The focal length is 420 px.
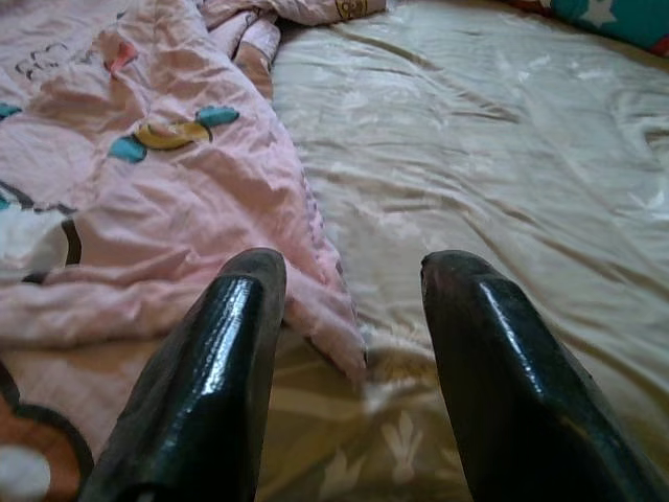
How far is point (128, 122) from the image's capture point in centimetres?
46.1

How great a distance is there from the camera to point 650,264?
0.416 metres

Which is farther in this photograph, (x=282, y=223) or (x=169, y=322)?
(x=282, y=223)

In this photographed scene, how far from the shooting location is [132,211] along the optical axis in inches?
13.43

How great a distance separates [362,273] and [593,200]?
1.045 feet

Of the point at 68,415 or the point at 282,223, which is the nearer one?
the point at 68,415

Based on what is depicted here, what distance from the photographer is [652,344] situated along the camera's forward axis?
1.143ft

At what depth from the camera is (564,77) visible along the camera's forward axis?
742mm

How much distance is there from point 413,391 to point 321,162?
0.289m

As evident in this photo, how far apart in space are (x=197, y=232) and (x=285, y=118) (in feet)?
0.905

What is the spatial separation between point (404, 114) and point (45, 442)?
54.5cm

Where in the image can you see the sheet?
(470, 178)

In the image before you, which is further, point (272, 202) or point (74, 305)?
point (272, 202)

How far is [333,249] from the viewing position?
357 mm

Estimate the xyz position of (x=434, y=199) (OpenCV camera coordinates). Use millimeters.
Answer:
(115, -52, 465)

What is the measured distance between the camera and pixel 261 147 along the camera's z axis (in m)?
0.417

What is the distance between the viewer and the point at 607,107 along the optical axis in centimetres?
67.6

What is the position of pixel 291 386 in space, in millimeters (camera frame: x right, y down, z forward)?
(-29, 101, 299)
